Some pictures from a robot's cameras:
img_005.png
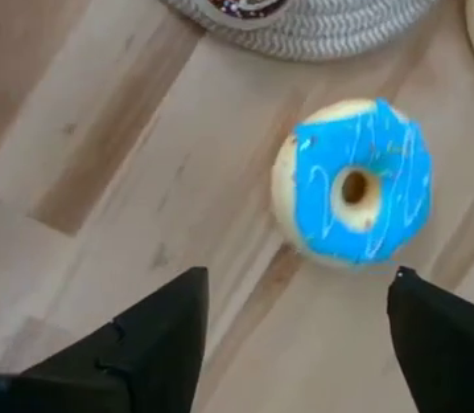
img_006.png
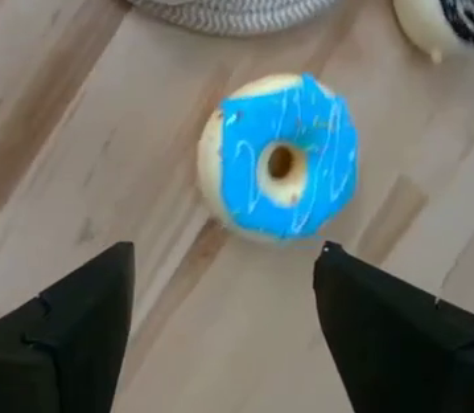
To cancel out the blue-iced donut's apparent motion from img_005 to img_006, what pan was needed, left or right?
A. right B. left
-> B. left
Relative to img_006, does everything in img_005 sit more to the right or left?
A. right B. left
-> A. right
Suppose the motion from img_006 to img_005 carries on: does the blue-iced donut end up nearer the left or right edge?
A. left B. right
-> B. right
